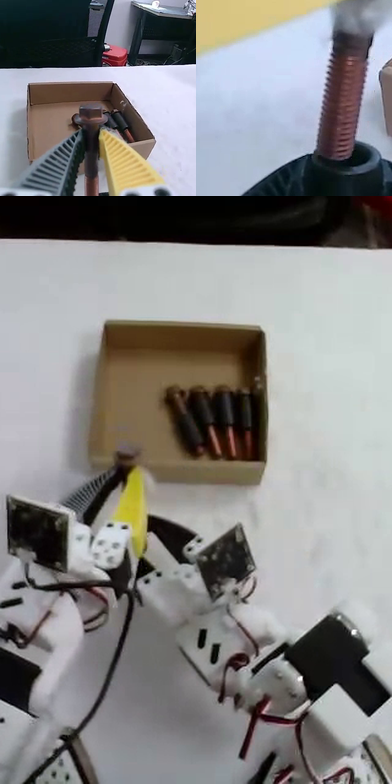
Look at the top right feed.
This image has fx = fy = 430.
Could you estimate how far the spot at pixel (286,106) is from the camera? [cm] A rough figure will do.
approx. 25 cm
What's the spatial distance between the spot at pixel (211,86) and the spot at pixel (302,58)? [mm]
approx. 61 mm
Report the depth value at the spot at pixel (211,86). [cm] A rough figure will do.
approx. 29 cm
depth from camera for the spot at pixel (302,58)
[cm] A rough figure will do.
approx. 29 cm
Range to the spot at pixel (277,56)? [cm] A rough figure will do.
approx. 30 cm
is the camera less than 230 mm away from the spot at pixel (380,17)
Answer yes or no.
yes
